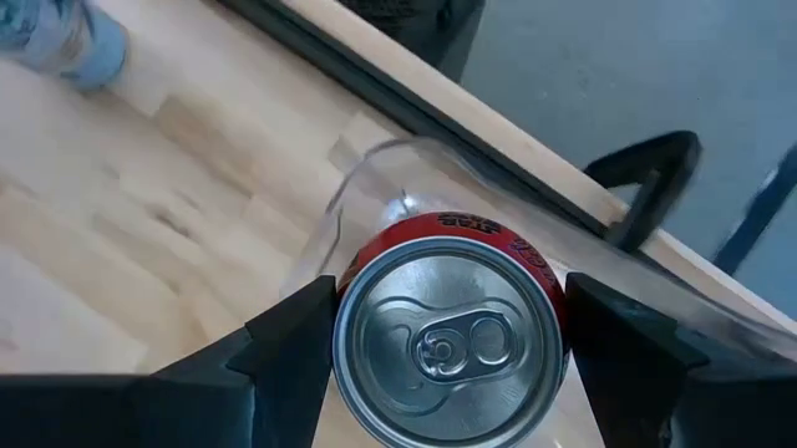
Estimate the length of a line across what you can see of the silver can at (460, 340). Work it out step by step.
Physical size ~ 5.2 cm
Opposite edges: (334, 340), (562, 340)
Apparent size = 562 - 334 = 228 px
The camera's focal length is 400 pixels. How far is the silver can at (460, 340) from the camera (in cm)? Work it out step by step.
Depth = focal length * physical size / apparent size = 400 * 5.2 / 228 = 9.1 cm
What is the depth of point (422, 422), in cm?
9.4
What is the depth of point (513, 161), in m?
0.263
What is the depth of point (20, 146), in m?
0.287
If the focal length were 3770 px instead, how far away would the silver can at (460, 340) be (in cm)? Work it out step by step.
Depth = focal length * physical size / apparent size = 3770 * 5.2 / 228 = 86.0 cm
